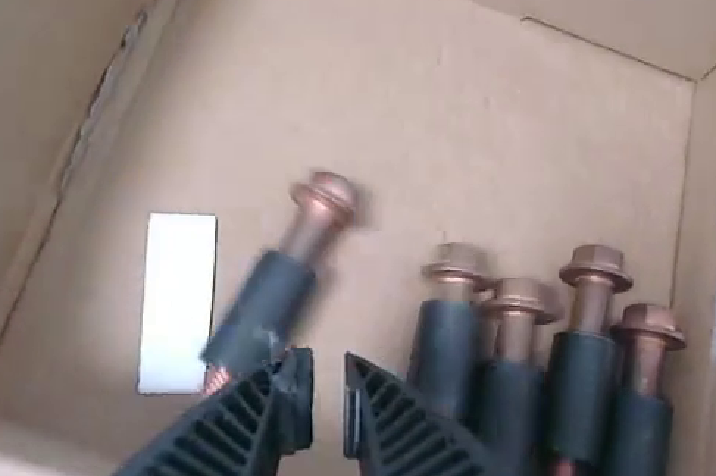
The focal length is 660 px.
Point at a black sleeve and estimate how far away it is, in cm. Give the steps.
Position in the image: (271, 294)
Edge pixels: (231, 372), (297, 262)
Apparent span = √((297 - 231)² + (372 - 262)²) = 128 px
Actual span ≈ 3.4 cm
Distance = focal length · actual span / apparent span = 660 · 3.4 / 128 = 17.5 cm
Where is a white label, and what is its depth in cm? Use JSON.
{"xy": [175, 297], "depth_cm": 18.4}
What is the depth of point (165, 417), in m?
0.17
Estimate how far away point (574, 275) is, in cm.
19.6
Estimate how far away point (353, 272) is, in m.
0.20
